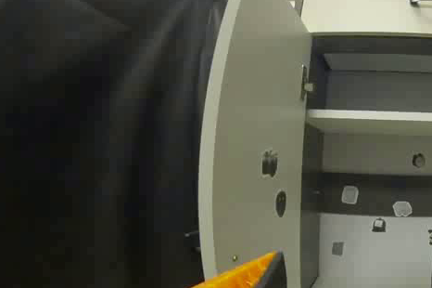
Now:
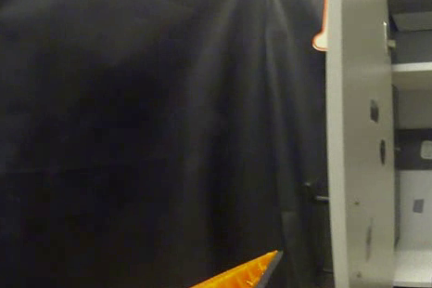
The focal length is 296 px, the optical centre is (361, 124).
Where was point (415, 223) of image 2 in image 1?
[333, 265]
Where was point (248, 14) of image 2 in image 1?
[186, 36]
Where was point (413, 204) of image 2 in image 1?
[332, 247]
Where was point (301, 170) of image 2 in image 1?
hidden
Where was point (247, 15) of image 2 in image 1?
[184, 37]
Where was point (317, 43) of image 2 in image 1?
hidden
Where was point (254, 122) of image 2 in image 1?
[177, 149]
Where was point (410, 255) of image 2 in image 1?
out of view
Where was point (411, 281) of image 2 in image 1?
out of view
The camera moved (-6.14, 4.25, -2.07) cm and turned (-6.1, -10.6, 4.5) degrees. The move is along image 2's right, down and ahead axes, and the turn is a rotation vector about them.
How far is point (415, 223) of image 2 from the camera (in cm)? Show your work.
Match in image 1: (333, 265)
Lens distortion: too large to triangulate
Depth by eye ≈ 75.3 cm
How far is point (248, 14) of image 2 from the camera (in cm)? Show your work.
Match in image 1: (186, 36)
Lens distortion: too large to triangulate
Depth by eye ≈ 85.2 cm
